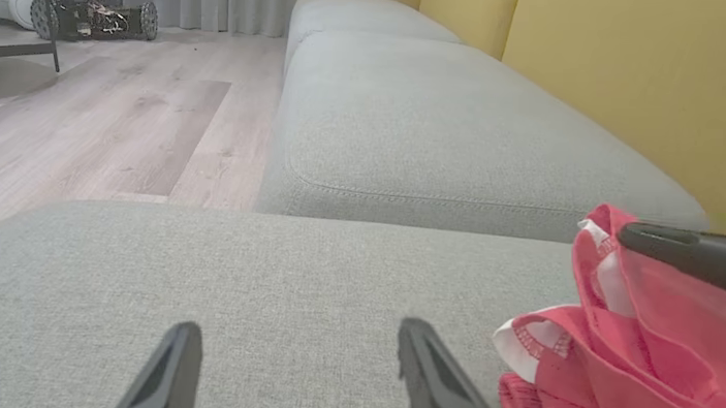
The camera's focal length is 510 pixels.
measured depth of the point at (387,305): 0.307 metres.
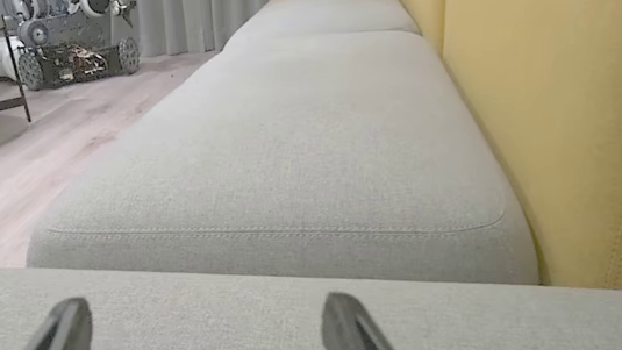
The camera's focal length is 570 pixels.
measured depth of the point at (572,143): 0.582 metres.
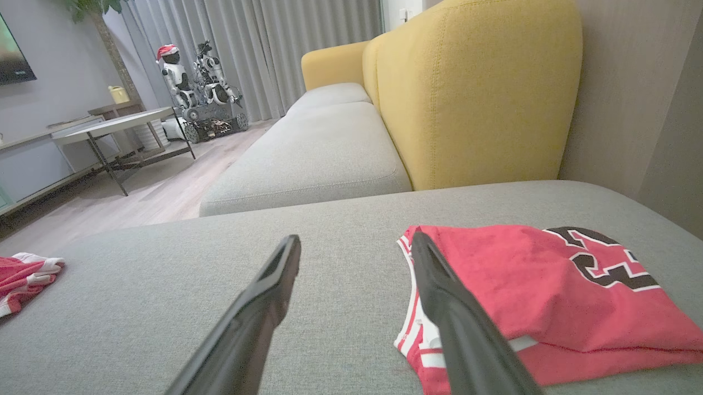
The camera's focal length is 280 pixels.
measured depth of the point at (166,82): 3.300 metres.
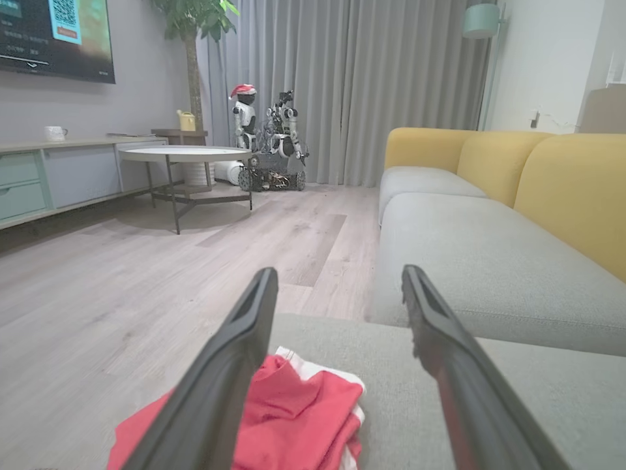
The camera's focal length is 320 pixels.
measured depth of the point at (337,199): 3.020 metres.
